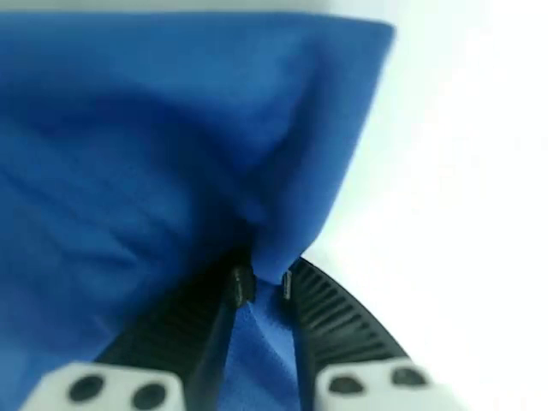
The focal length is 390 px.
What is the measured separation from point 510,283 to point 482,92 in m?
0.070

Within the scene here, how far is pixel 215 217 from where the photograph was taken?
12.8 centimetres

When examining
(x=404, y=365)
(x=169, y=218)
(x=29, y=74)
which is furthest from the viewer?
(x=169, y=218)

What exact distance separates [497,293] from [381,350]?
7.7 cm

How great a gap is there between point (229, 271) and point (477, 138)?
0.283ft

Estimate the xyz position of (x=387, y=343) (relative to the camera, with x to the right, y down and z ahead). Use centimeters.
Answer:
(2.4, 3.1, 8.8)

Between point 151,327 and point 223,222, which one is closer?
point 151,327

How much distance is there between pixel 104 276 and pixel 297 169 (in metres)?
0.074

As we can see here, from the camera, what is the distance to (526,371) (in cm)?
15.6

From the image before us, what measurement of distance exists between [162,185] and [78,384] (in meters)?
0.063

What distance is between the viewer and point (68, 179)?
0.117 metres

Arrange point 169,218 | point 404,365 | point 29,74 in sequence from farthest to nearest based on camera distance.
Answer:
point 169,218
point 29,74
point 404,365

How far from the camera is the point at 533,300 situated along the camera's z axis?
143 mm

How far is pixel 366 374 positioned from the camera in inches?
3.01

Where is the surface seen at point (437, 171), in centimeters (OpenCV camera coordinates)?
(4.9, -1.1, 12.1)

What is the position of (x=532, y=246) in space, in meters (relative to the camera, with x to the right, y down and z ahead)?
(0.087, 0.014, 0.134)

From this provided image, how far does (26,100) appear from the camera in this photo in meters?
0.106

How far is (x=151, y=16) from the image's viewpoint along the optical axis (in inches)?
4.03

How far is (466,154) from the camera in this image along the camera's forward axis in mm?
120

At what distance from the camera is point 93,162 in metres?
0.117

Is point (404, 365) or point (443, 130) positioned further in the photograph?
point (443, 130)

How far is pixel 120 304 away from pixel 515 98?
14.3 cm

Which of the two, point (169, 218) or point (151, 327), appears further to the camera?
point (169, 218)
